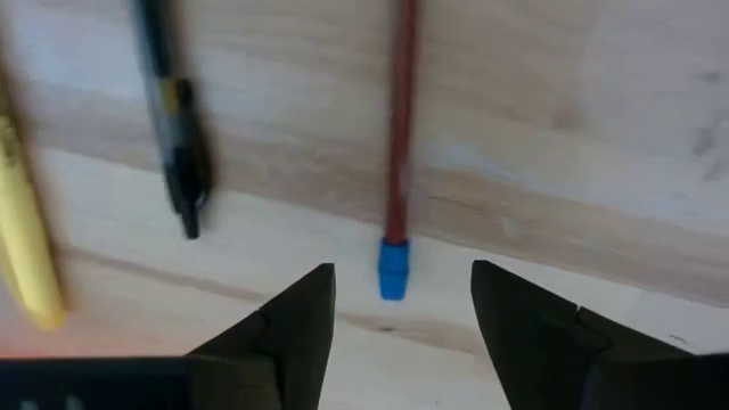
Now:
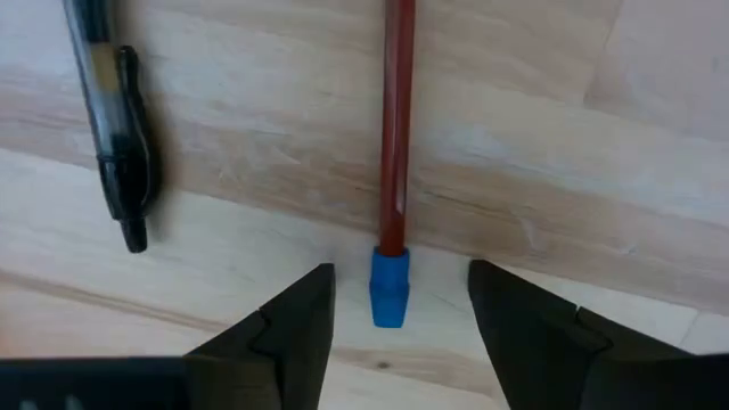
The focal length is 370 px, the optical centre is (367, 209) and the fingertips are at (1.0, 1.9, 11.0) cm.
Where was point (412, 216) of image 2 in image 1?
[411, 212]
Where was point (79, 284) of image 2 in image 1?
[145, 261]
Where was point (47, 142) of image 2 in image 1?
[121, 152]
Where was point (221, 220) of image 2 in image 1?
[259, 213]
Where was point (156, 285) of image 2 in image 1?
[207, 264]
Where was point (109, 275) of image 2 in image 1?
[169, 255]
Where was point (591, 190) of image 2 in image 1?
[556, 193]
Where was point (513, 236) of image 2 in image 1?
[493, 229]
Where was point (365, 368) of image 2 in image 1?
[371, 331]
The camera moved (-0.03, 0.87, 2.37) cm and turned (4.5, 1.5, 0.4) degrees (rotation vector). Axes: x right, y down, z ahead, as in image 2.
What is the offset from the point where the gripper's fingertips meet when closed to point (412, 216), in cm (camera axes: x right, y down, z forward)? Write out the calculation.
Match in image 1: (411, 212)
Lens distortion: small
Without the rotation = (411, 212) rotated by (-4.5, -1.5, -0.4) degrees = (401, 241)
Disparity in y = 241 - 216 = 25 px
Pixels from centre = 241 - 209 = 32 px
Depth = (focal length × move down - pixels from centre × move ahead) / disparity = (370 × 0.87 - 32 × 2.37) / 25 = (321.9 - 75.84) / 25 = 246.06 / 25 = 9.8 cm
Right of the camera = (x - centre x) × depth / focal length = (412 - 367) × 9.8 / 370 = 1.2 cm
Down from the camera = (y - centre y) × depth / focal length = (216 - 209) × 9.8 / 370 = 0.2 cm
Offset = (right, down, depth) - fingertips = (1.2, 0.2, 9.8) - (1.0, 1.9, 11.0) = (0.2, -1.7, -1.2) cm
Between the fingers? no
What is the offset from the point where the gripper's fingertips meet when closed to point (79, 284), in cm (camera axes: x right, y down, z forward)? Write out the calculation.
Match in image 1: (145, 261)
Lens distortion: small
Without the rotation = (145, 261) rotated by (-4.5, -1.5, -0.4) degrees = (129, 294)
Disparity in x = 129 - 79 = 50 px
Pixels from centre = 129 - 367 = -238 px
Depth = (focal length × move right - pixels from centre × move ahead) / disparity = (370 × (-0.03) - (-238) × 2.37) / 50 = (-11.1 - (-564.06)) / 50 = 552.96 / 50 = 11.1 cm
Right of the camera ≈ -8.8 cm
Down from the camera ≈ 2.3 cm
Offset = (right, down, depth) - fingertips = (-8.8, 2.3, 11.1) - (1.0, 1.9, 11.0) = (-9.8, 0.4, 0.1) cm
Between the fingers? no
